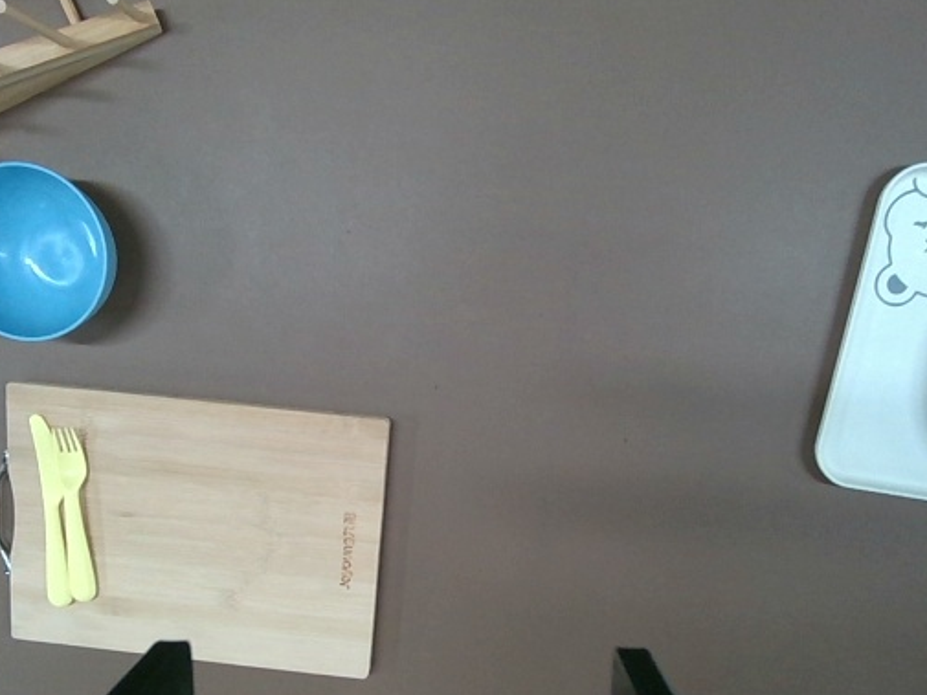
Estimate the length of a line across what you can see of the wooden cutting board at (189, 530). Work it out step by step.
Actual size ≈ 32.7 cm
Edge pixels: (14, 514), (379, 549)
Size in the image = √((379 - 14)² + (549 - 514)²) = 367 px
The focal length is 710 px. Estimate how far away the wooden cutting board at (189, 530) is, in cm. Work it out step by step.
Depth = focal length · actual size / size in the image = 710 · 32.7 / 367 = 63.3 cm
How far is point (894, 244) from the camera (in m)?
0.570
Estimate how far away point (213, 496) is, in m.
0.615
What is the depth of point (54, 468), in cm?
61.1
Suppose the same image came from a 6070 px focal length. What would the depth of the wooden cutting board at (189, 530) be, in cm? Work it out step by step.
Depth = focal length · actual size / size in the image = 6070 · 32.7 / 367 = 540.8 cm
